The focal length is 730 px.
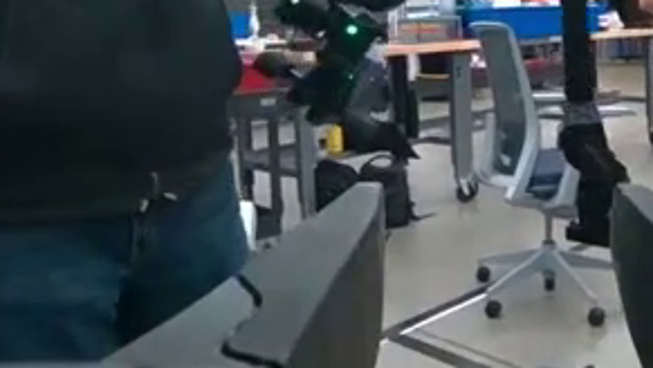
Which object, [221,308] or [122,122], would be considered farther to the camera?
[122,122]

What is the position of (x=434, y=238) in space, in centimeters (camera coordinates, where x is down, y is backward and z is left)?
(27.9, -378.3, -56.1)

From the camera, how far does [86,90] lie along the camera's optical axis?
0.702 metres

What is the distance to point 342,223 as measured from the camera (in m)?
0.093

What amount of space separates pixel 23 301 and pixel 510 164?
2.496 meters

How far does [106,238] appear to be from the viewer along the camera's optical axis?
2.561ft

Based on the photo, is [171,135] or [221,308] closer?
[221,308]

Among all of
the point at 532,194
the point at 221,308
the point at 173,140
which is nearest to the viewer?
the point at 221,308

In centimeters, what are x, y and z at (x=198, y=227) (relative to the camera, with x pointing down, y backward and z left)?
(4.5, -84.5, 13.6)

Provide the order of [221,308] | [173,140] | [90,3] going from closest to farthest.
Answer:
[221,308] < [90,3] < [173,140]

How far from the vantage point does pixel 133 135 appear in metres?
0.743

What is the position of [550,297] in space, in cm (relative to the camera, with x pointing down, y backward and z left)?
(46.4, -296.0, -91.9)

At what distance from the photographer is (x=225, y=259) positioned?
87.8 cm

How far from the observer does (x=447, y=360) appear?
2.575 m

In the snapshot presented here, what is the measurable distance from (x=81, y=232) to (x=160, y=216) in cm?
7.9

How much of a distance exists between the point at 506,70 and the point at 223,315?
2.999 metres

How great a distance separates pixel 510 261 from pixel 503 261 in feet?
0.102

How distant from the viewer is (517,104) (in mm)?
2888

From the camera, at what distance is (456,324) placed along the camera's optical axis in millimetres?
2829

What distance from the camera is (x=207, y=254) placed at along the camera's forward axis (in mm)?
861

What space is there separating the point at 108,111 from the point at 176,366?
0.687 metres

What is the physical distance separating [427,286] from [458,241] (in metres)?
0.595
